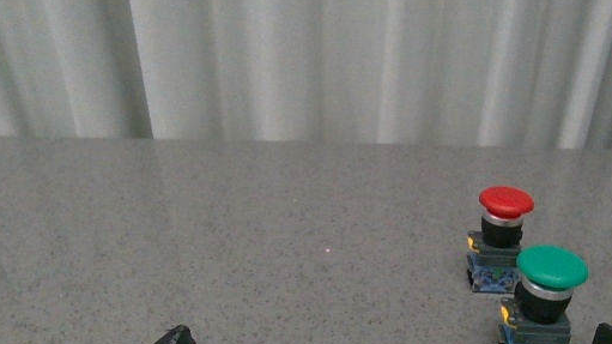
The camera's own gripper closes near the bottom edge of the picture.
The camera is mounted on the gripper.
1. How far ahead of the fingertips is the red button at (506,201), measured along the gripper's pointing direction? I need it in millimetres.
~228 mm
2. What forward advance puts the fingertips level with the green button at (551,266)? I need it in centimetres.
~14 cm
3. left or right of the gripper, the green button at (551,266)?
right
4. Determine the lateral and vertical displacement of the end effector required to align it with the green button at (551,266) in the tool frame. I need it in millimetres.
right: 105 mm / down: 76 mm
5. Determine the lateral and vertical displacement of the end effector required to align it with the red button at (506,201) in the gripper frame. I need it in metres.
right: 0.11 m / down: 0.08 m
